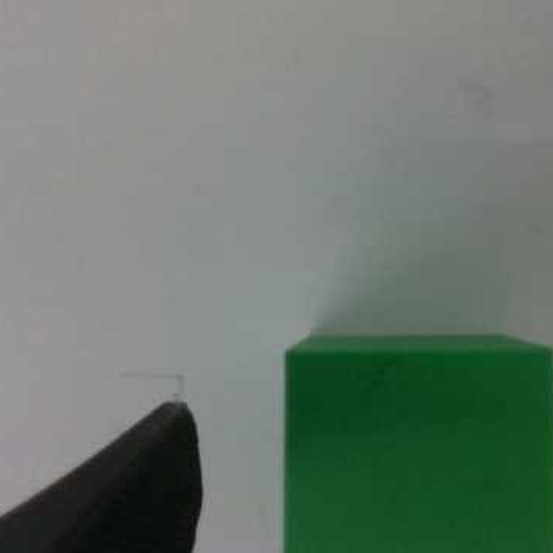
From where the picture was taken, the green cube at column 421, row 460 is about 4.8 in away.
